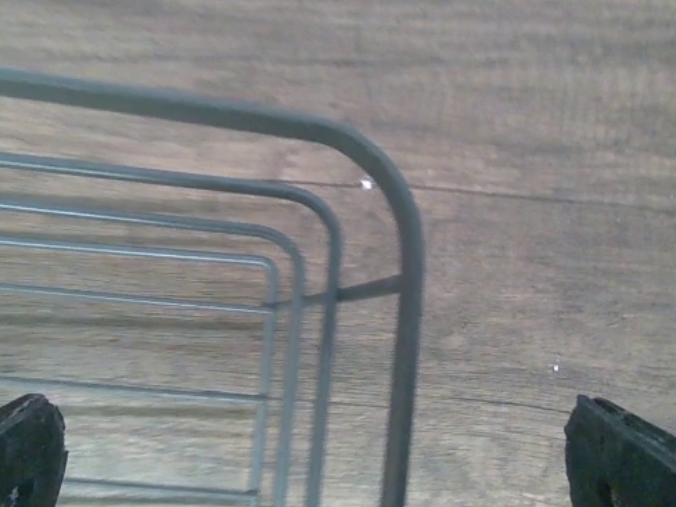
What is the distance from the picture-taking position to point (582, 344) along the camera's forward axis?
0.733 ft

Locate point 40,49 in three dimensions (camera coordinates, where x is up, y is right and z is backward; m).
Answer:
(0.078, -0.114, -0.196)

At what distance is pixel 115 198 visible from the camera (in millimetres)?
197

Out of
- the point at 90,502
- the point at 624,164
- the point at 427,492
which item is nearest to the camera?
the point at 90,502

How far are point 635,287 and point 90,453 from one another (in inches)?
8.74

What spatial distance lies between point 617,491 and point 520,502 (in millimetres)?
148

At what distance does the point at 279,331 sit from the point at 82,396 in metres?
0.075

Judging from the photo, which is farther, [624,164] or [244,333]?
[624,164]

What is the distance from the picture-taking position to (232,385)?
0.200 meters

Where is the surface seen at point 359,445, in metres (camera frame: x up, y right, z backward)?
(-0.072, 0.008, -0.206)

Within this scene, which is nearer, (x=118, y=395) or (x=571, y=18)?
(x=118, y=395)

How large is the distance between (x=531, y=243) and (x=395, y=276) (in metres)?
0.058

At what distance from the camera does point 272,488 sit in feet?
0.656

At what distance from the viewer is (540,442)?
0.218 meters

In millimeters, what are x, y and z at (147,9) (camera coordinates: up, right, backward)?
(96, -75, -204)

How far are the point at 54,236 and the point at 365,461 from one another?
0.143 meters

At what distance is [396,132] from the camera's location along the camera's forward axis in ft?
0.713

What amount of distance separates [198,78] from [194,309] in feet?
0.294

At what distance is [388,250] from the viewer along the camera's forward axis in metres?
0.213

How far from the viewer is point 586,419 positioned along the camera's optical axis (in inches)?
3.59

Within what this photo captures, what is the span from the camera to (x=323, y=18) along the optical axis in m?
0.216

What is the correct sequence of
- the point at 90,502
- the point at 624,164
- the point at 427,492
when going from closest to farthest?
the point at 90,502 → the point at 427,492 → the point at 624,164

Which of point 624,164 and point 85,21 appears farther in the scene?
point 624,164
